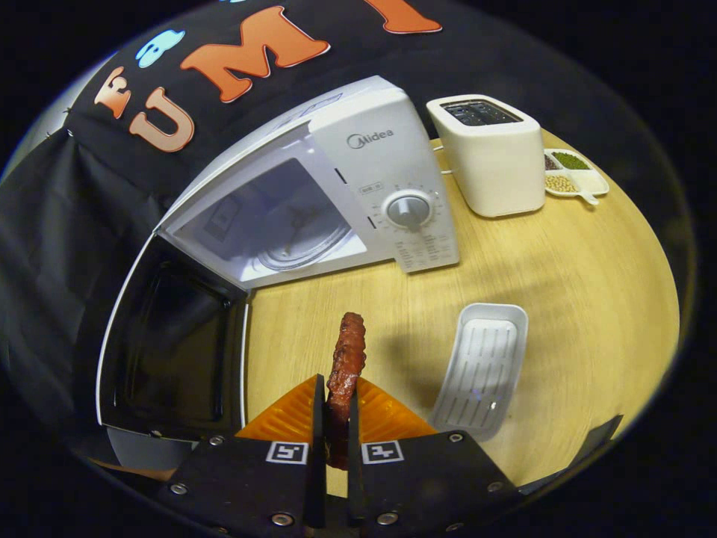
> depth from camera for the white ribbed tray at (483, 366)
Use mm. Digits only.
212
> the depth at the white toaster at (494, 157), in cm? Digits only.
22.8
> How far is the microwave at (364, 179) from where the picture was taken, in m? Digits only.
0.195
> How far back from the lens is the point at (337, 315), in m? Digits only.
0.343
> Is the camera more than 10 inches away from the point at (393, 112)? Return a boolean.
false
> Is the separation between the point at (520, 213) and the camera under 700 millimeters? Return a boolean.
true
